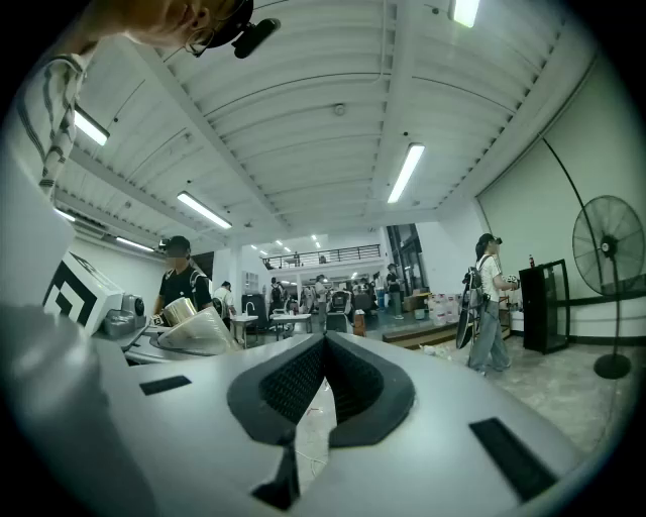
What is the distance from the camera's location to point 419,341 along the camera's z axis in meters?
2.27

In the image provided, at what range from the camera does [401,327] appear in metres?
2.89

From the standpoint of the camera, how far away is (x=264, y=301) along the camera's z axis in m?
3.74

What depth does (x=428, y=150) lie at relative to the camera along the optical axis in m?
1.64

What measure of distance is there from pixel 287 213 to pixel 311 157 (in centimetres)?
149.4

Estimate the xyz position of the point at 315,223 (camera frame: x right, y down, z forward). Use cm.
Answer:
(-19.2, -79.4, 355.2)

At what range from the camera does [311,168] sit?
1.96m

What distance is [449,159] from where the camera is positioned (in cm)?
171.5

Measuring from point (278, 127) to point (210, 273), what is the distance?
4.93m

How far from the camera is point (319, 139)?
152.1 centimetres

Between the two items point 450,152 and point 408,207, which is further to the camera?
point 408,207

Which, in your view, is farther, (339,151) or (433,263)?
(433,263)

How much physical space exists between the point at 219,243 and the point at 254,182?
2.54m

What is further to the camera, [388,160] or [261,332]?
[261,332]

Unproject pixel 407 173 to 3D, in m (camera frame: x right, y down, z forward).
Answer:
(1.080, -1.082, 1.669)

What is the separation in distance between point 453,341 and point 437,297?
1097mm

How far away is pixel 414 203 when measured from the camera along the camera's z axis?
2.39 meters

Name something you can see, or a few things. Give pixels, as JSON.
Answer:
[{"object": "standing fan", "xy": [608, 246]}, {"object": "container", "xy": [196, 328]}]
